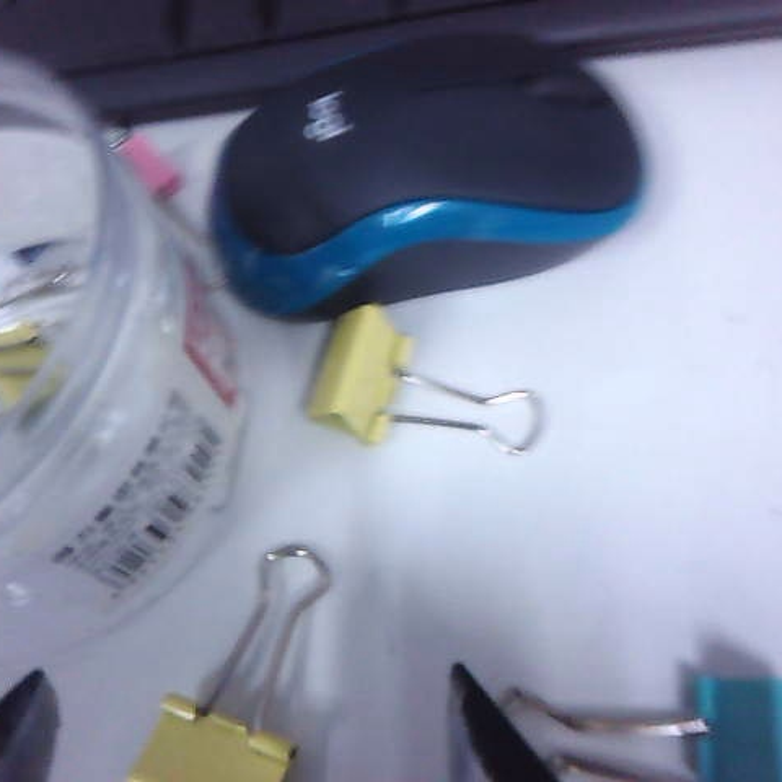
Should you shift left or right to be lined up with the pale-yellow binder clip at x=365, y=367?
Right
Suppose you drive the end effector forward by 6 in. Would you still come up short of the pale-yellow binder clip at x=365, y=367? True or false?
False
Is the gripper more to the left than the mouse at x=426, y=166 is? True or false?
True
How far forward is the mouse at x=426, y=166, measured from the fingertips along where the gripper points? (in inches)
About 3 in
